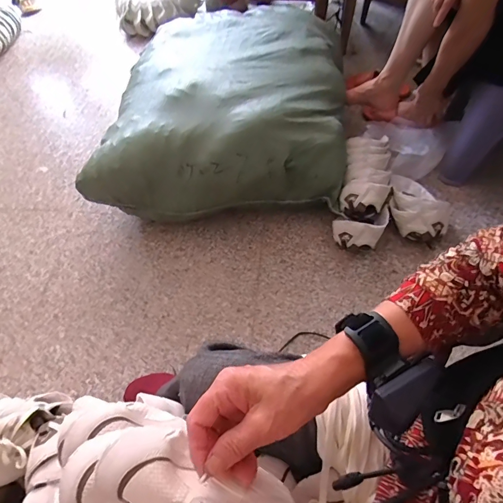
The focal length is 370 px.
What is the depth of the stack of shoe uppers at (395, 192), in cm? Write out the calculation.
Edge pixels: (332, 222), (448, 222)
Real size ≈ 34.4 cm
Apparent size = 448 − 332 = 116 px
Depth = focal length × real size / apparent size = 370 × 34.4 / 116 = 109.7 cm
